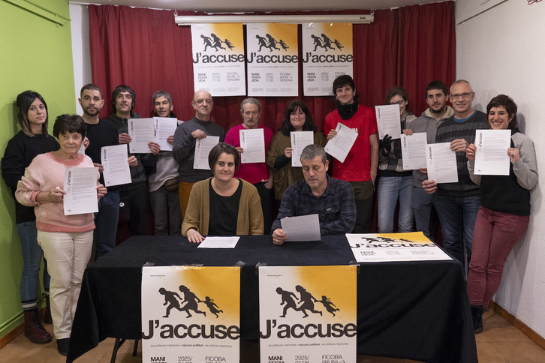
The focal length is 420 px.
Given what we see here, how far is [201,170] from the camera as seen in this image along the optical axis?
155 inches

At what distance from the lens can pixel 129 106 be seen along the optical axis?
3.90m

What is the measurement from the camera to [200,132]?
3.85 metres

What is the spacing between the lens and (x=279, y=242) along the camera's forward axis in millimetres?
2539

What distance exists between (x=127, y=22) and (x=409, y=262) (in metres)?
3.70

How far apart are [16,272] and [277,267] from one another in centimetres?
241

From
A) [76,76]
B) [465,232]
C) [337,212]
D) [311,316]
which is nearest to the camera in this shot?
[311,316]

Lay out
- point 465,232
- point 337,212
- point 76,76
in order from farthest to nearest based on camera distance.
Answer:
1. point 76,76
2. point 465,232
3. point 337,212

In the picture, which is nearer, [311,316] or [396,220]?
[311,316]

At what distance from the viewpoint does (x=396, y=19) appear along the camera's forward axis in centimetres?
442

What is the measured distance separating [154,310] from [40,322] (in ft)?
5.45

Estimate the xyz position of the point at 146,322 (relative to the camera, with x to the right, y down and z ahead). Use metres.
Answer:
(-0.66, 0.74, 2.18)

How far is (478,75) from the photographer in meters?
3.86

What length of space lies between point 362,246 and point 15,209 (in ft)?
8.87

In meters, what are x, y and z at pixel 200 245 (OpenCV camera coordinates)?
(-0.45, 0.40, 2.58)

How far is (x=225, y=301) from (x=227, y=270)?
17cm

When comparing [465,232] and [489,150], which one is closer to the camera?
[489,150]

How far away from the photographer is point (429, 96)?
3.74 m

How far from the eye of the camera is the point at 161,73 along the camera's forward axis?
441 centimetres

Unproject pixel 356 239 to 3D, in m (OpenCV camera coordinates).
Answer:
(0.53, 0.37, 2.62)

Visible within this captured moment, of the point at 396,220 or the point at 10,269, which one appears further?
the point at 396,220

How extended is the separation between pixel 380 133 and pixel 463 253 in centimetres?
134

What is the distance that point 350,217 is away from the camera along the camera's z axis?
2.82 metres
